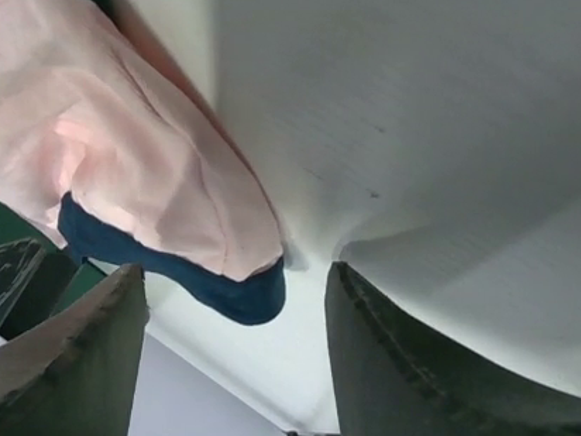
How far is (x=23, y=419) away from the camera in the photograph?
6.1cm

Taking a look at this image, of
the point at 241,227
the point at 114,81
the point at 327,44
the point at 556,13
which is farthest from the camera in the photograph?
the point at 241,227

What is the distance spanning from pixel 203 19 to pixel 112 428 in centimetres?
7.0

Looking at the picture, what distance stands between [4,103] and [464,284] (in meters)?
0.107

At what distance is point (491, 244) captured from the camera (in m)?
0.104

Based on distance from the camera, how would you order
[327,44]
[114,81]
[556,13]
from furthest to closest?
[114,81], [327,44], [556,13]

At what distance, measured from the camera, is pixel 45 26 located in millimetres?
108

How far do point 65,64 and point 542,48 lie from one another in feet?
0.290

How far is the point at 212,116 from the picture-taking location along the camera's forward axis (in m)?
0.123

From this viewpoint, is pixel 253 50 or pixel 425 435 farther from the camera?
pixel 253 50

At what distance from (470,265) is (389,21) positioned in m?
0.057

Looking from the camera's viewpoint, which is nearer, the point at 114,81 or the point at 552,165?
the point at 552,165

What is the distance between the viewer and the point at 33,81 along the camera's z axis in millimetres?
124

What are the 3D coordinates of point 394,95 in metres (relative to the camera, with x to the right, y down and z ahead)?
(0.014, -0.017, 0.084)

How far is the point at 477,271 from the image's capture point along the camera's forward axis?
11.6 cm

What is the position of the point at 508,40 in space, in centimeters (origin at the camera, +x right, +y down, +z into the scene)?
(2.3, -1.9, 6.5)

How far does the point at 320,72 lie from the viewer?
0.291ft

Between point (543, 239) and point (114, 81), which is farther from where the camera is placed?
point (114, 81)

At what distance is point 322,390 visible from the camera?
0.347 meters

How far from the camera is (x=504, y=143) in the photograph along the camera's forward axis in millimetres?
80

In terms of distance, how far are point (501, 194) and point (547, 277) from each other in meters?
0.022

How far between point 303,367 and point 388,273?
0.185 metres

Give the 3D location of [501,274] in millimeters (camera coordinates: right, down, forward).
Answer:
(37, 10, 111)
